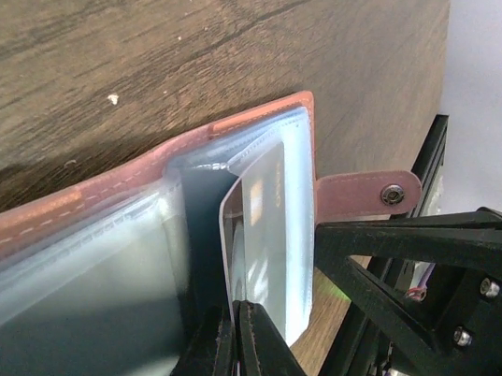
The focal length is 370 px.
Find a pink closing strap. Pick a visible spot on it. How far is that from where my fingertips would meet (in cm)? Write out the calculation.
Where the fingertips would meet: at (236, 325), depth ≈ 9.5 cm
Pink closing strap: at (345, 195), depth ≈ 15.4 cm
Forward = object depth - fingertip depth = 15.4 - 9.5 = 5.9 cm
Right of the fingertips ≈ 4.6 cm
Down from the fingertips ≈ -3.3 cm
Distance = sqrt(forward^2 + right^2 + down^2) = sqrt(5.9^2 + 4.6^2 + (-3.3)^2) = 8.2 cm
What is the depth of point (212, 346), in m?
0.068
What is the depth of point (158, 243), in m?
0.081
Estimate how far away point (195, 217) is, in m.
0.089
